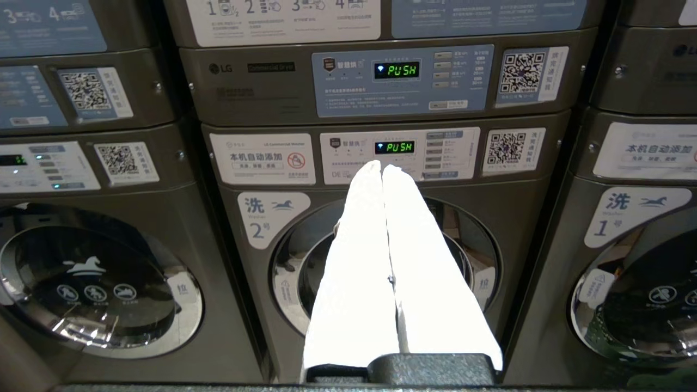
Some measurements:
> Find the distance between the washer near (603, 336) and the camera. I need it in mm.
902 mm
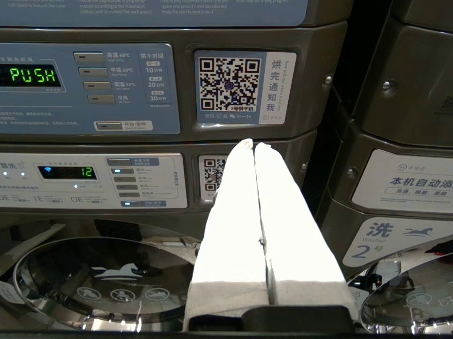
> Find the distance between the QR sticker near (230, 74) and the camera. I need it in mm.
316 mm
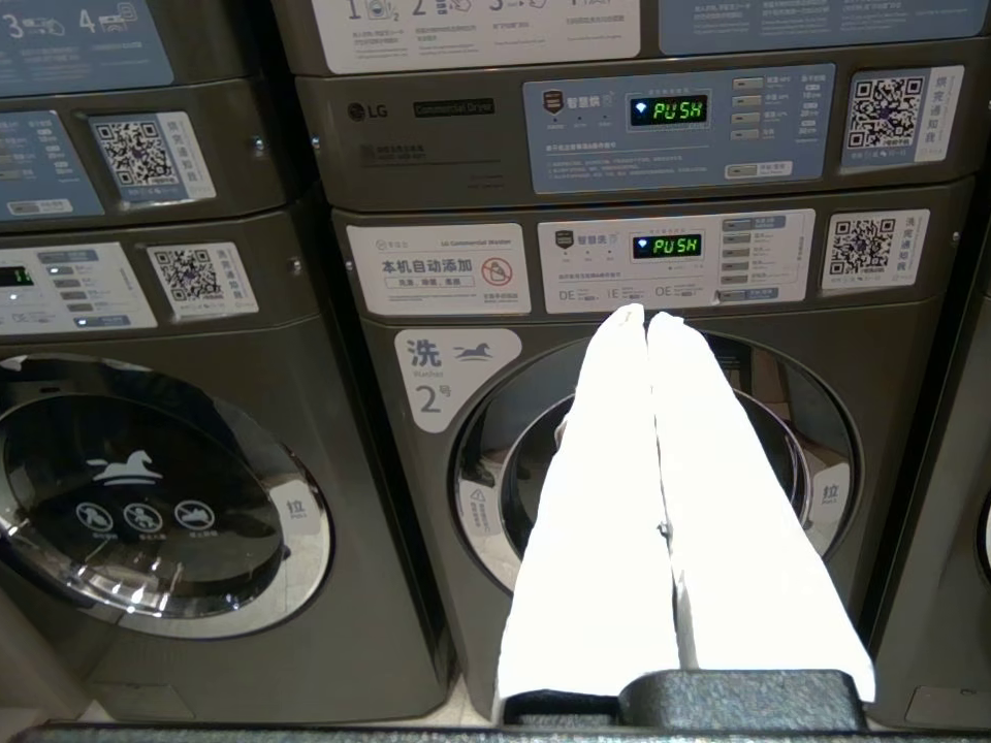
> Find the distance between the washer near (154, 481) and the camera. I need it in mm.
942 mm
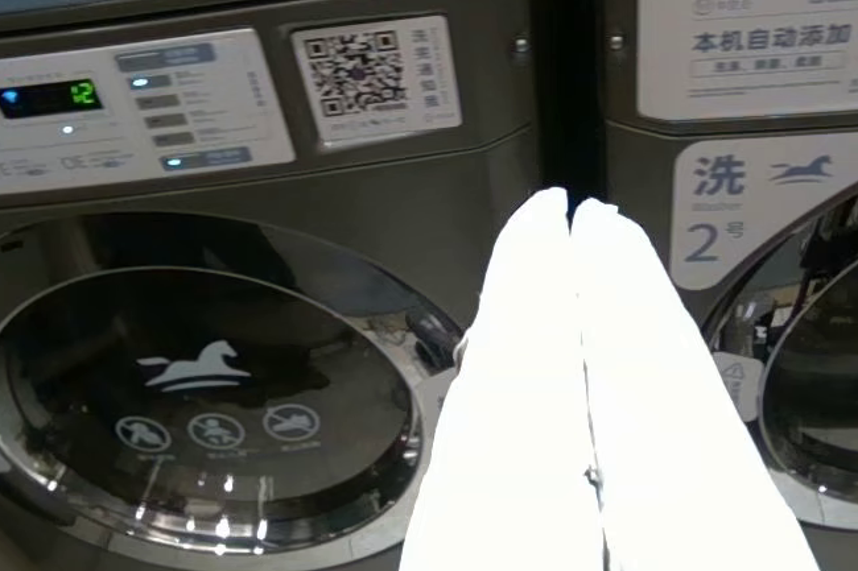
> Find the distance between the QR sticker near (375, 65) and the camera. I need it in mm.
577 mm
